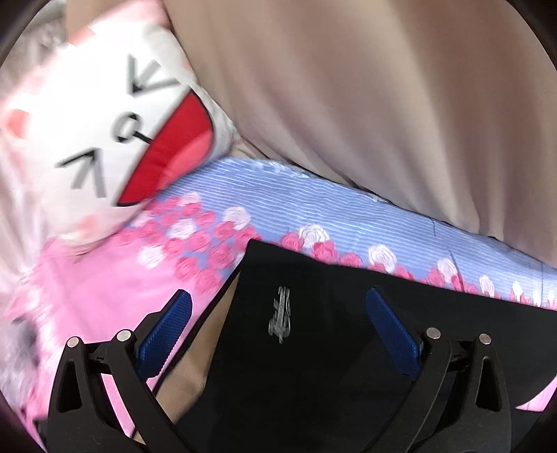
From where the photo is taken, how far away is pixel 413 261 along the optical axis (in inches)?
8.68

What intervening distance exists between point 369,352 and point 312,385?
5.9 cm

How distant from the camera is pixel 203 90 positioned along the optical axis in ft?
0.81

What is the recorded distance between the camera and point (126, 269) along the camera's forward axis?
0.21 m

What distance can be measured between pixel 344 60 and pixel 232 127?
0.20 metres

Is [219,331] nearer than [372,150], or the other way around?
[219,331]

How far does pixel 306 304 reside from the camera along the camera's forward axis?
0.19 m

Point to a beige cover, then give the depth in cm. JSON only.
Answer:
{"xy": [383, 105], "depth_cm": 15.4}

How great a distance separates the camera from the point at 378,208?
276mm

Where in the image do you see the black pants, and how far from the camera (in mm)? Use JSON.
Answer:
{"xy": [313, 348], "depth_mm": 161}

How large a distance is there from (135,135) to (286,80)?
18.9 cm

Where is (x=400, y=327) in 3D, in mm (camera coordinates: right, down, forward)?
(52, 42, 71)

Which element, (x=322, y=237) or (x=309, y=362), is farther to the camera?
(x=322, y=237)

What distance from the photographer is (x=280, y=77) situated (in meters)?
0.18

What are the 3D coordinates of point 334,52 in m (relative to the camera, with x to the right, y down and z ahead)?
(0.049, -0.150, 0.133)

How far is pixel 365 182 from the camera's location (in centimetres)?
25.3

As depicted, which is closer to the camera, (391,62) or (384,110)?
(391,62)

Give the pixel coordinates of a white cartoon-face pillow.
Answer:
[104,122]

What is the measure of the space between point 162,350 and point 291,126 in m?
0.25

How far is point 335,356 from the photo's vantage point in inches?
6.11
